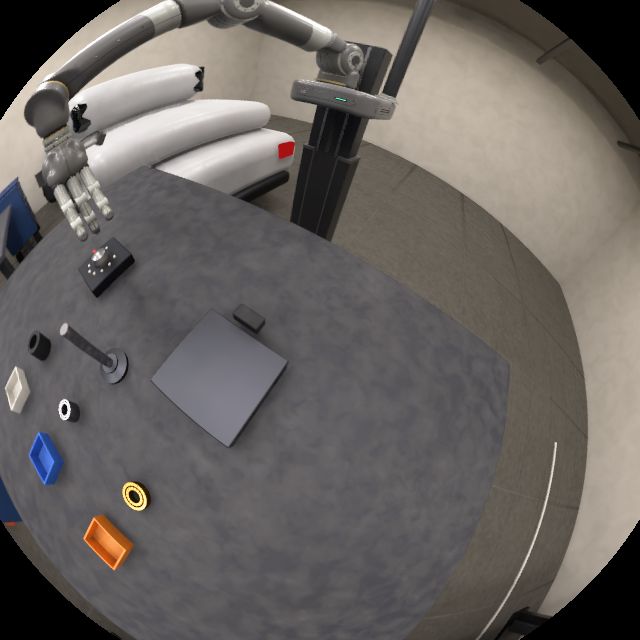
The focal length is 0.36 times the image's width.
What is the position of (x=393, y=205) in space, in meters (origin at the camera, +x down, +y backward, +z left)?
(-1.427, -2.485, -0.916)

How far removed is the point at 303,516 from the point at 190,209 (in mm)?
745

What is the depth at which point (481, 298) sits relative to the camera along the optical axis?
2.00 meters

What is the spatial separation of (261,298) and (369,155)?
448.3cm

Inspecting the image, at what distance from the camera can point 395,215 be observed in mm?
2354

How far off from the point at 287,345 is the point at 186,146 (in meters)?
1.51

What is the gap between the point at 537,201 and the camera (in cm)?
287.6

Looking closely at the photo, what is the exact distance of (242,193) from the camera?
136.7cm

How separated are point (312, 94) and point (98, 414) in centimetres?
92.0

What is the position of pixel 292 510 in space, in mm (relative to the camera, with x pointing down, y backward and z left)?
(285, -254, 41)

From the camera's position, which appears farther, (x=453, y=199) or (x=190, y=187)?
(x=453, y=199)

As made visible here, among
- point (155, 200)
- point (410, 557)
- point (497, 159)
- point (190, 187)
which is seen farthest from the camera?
point (497, 159)

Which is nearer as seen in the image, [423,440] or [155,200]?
[423,440]

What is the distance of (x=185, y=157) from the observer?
976mm

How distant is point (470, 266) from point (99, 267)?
9.975 ft

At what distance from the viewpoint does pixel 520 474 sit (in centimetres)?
109.3

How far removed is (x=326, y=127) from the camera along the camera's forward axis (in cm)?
66.4

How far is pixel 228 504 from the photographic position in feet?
0.78

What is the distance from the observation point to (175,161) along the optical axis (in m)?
0.94

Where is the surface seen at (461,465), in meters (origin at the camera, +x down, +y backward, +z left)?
(0.294, -0.331, -0.286)

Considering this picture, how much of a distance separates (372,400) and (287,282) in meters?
0.28

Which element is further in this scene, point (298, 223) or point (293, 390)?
point (298, 223)

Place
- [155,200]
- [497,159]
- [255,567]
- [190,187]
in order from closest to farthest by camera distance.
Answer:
[255,567], [155,200], [190,187], [497,159]
